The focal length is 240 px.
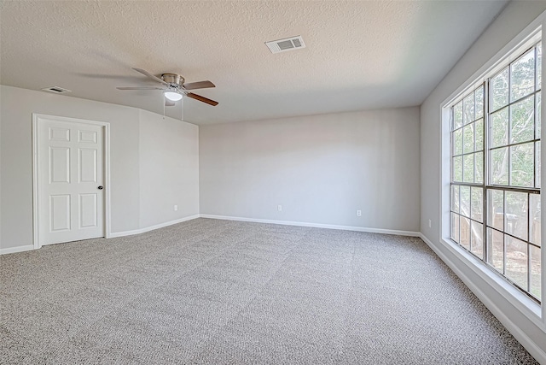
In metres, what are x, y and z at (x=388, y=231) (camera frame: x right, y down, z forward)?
(2.31, 0.97, 4.73)

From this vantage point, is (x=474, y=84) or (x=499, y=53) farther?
(x=474, y=84)

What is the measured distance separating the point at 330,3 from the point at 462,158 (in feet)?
8.02

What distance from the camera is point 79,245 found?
392 centimetres

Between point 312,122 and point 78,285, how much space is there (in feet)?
15.3

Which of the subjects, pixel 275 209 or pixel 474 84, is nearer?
pixel 474 84

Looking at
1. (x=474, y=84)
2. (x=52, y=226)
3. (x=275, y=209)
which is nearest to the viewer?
(x=474, y=84)

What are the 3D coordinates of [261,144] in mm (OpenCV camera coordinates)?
(-276, -901, 5688)

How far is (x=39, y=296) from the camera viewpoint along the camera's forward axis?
7.63 ft

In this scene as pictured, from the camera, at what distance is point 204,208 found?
638 centimetres

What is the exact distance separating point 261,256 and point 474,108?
315 cm

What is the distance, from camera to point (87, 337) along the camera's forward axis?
175 centimetres

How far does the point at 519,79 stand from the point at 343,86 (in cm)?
194

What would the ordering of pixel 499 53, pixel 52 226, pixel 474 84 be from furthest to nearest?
pixel 52 226
pixel 474 84
pixel 499 53

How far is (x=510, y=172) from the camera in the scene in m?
1.99

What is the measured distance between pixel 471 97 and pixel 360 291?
2488 mm

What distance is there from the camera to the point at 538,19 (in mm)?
1507

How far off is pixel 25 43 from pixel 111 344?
2.87 m

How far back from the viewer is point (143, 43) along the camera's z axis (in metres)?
2.29

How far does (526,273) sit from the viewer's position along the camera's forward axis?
1826 mm

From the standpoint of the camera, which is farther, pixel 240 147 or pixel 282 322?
pixel 240 147

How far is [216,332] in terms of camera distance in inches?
71.0

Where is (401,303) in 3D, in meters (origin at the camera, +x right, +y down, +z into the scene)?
(1.20, 1.12, 2.21)
